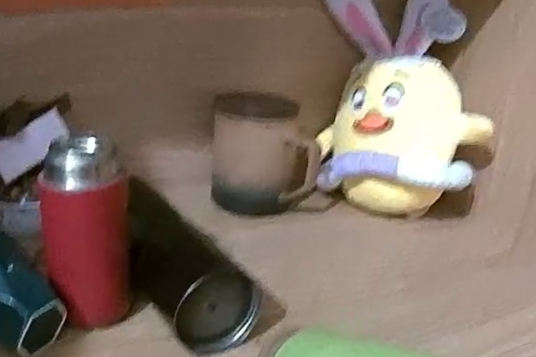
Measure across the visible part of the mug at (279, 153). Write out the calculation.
Real span ≈ 11.3 cm
Endpoints: (211, 153), (319, 153)
Apparent span = 319 − 211 = 108 px
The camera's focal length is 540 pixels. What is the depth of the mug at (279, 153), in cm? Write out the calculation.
Depth = focal length × real span / apparent span = 540 × 11.3 / 108 = 56.5 cm
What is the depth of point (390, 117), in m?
0.535
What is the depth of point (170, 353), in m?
0.352
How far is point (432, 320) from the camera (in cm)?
40.8
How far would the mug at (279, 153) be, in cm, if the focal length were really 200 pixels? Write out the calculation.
Depth = focal length × real span / apparent span = 200 × 11.3 / 108 = 20.9 cm
